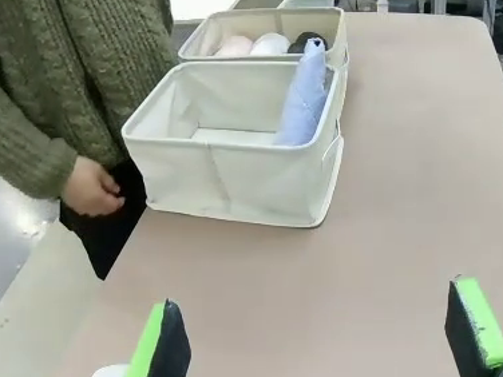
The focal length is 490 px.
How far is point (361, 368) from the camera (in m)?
0.50
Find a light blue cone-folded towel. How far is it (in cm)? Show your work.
Pixel: (305, 94)
Endpoints: (289, 88), (326, 100)
Size in the image = √((326 − 289)² + (100 − 88)²) = 39 px
Actual size ≈ 5.5 cm
Distance from the camera = focal length × actual size / size in the image = 490 × 5.5 / 39 = 69.1 cm
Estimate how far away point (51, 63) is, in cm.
63.5
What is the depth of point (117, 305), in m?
0.60
